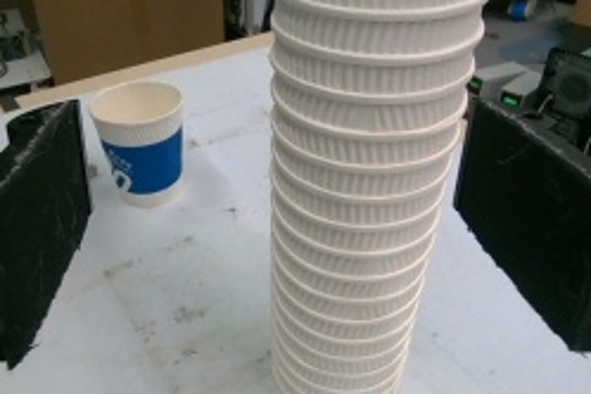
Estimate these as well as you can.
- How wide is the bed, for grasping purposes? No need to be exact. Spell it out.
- not found
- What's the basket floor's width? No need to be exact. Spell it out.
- not in this picture
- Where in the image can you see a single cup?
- (x=138, y=143)
